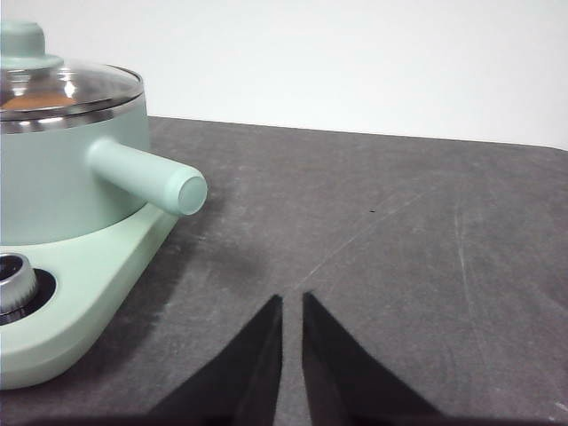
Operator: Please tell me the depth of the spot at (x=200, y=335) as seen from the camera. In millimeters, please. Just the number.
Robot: 288
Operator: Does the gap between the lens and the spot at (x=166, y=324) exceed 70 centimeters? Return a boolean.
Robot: false
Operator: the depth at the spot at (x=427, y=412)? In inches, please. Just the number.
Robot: 2.6
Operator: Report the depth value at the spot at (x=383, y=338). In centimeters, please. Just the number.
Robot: 29.5
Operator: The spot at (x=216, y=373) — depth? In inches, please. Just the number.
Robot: 3.1
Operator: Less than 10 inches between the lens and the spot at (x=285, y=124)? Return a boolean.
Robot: false
